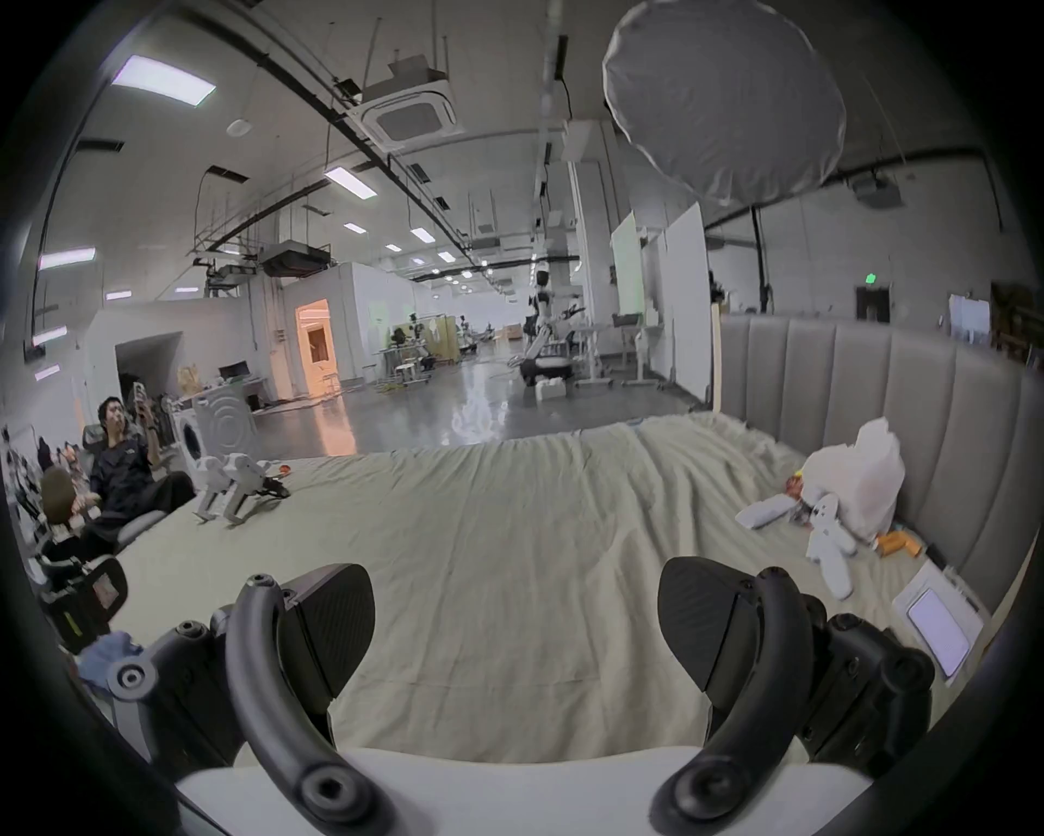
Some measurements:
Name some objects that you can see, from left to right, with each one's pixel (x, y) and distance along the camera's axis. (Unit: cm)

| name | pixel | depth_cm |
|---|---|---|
| ceiling air conditioner | [289, 258] | 456.4 |
| ceiling air conditioner | [482, 246] | 658.8 |

